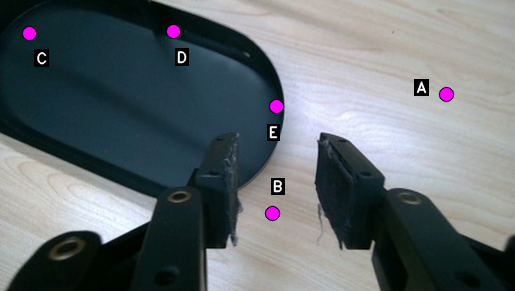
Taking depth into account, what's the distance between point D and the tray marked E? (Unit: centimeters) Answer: 12.5
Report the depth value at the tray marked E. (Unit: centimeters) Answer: 23.9
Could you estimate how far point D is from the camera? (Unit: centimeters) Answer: 25.3
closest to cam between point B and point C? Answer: point B
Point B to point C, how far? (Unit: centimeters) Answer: 29.6
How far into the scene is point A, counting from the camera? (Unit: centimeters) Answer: 24.1
